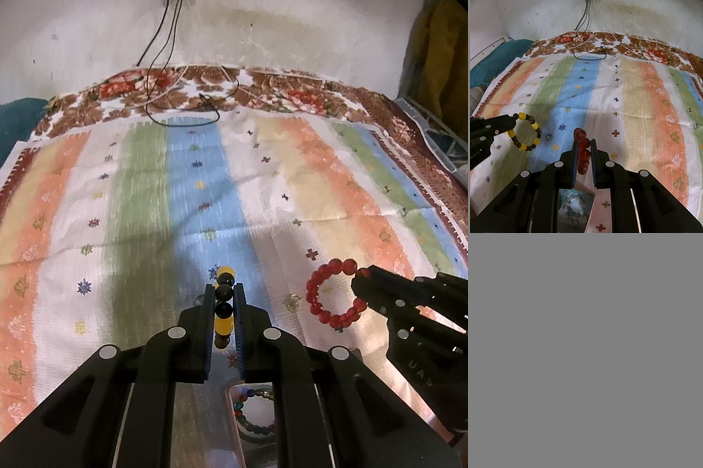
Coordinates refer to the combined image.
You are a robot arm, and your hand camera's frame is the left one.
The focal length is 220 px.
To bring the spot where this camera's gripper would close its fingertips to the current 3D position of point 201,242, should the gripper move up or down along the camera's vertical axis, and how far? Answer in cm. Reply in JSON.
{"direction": "up", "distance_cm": 2.6}

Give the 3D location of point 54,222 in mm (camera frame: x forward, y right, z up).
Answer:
(292, -312, 22)

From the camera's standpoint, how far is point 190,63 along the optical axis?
63.8 centimetres

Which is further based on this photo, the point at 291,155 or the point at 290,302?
the point at 291,155

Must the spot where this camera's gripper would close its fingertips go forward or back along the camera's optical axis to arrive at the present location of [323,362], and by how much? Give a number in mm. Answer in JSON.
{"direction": "back", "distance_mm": 65}

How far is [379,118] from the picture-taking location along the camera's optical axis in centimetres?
72.2

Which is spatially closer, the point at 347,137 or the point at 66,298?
the point at 66,298

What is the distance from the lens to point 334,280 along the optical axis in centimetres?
29.1

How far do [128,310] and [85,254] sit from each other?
0.114 m

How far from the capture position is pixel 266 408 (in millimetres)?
185

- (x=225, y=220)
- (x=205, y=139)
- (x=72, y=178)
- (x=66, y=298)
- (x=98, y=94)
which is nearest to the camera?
(x=66, y=298)

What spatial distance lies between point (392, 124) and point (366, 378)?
3.610 ft

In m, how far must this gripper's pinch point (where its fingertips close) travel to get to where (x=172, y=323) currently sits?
0.143

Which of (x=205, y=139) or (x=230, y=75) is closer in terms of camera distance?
(x=205, y=139)

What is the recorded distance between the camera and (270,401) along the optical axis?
0.624 ft

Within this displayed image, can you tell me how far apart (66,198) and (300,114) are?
68.5cm

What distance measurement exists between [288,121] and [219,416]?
2.217 ft

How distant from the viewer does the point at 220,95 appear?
1.992 ft

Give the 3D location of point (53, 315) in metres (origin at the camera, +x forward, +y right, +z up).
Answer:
(0.206, -0.239, -0.108)

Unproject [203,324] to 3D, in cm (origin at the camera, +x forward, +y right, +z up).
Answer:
(8.3, -1.2, -3.6)

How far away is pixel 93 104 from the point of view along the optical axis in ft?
1.741

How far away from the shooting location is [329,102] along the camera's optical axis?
2.241ft

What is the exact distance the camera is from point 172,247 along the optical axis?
0.981ft

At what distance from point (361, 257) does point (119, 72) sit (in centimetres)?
93.9

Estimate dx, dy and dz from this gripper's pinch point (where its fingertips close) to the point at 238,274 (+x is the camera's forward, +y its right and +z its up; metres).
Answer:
(0.156, 0.013, -0.016)

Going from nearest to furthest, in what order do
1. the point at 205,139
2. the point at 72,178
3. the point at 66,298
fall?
the point at 66,298 → the point at 72,178 → the point at 205,139

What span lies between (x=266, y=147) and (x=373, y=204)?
271 mm
